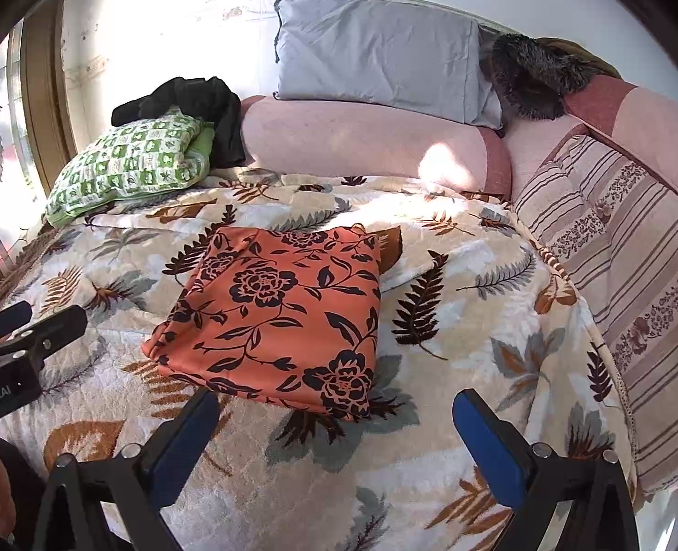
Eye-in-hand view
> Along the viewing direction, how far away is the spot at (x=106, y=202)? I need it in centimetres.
54.1 cm
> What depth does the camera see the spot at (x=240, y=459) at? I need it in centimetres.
21.2 cm
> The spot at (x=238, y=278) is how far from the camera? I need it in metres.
0.334 m
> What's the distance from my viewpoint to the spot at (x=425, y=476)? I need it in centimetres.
21.0 cm
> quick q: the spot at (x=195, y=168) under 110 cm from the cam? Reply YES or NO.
YES
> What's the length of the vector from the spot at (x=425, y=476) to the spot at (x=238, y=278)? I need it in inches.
12.0 in
